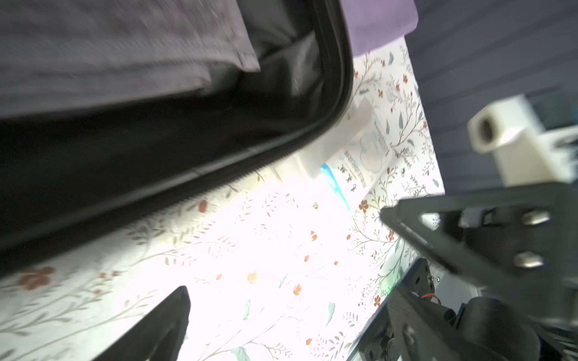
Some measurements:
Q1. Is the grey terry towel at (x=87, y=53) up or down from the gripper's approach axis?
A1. Up

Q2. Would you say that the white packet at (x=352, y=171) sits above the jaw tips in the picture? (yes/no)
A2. Yes

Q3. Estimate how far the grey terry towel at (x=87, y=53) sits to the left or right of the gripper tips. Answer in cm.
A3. Left 9.7 centimeters

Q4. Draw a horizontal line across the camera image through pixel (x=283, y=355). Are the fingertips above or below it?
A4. Above

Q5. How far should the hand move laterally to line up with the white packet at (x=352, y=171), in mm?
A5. Right 75 millimeters

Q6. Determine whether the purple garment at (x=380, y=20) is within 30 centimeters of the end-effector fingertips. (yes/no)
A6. No

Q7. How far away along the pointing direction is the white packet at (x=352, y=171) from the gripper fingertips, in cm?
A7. 15.0 centimeters

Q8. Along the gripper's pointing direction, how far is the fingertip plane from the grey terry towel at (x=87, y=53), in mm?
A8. 54 millimeters

